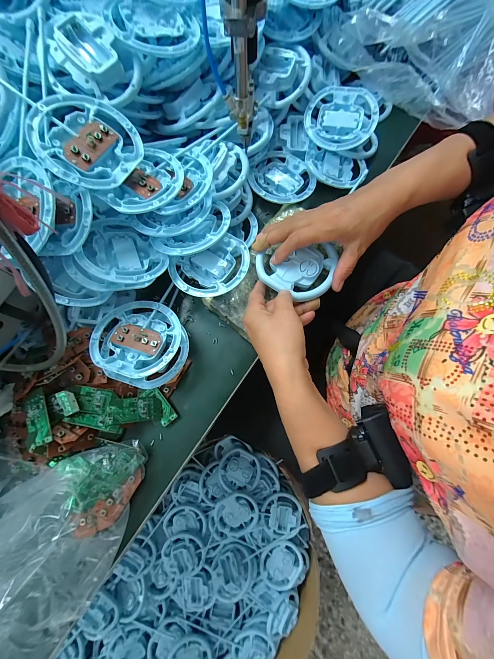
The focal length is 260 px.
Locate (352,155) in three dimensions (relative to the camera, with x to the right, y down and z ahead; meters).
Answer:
(0.170, -0.280, 0.423)

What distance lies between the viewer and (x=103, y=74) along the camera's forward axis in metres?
0.28

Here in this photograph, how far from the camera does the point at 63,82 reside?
0.30 metres

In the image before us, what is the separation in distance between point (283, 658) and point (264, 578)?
0.19 m

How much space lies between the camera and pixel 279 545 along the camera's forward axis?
0.65 meters

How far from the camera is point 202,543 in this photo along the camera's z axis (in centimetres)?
64.6

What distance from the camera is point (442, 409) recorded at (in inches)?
6.48

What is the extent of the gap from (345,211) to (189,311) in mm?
237

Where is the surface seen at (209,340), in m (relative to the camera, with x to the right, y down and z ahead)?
(-0.053, 0.016, 0.367)

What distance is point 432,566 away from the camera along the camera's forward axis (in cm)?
20.9

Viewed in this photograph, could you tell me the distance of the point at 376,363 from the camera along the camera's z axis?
27.3cm

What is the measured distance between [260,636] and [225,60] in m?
1.15

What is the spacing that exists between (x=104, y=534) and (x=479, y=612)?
1.139ft

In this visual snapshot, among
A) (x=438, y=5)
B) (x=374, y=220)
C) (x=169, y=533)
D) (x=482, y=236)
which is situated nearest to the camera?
(x=482, y=236)

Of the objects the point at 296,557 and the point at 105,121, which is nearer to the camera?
the point at 105,121

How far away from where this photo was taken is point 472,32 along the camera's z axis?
454mm

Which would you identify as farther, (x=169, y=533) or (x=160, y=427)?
(x=169, y=533)

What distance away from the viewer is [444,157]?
10.84 inches

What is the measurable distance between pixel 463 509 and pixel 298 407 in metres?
0.12

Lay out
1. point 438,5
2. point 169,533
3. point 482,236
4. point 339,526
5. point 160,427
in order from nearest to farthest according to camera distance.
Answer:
1. point 482,236
2. point 339,526
3. point 160,427
4. point 438,5
5. point 169,533

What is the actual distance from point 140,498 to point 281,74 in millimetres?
603

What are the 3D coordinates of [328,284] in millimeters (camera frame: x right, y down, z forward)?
(103, -56, 332)

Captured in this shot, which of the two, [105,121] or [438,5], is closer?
[105,121]
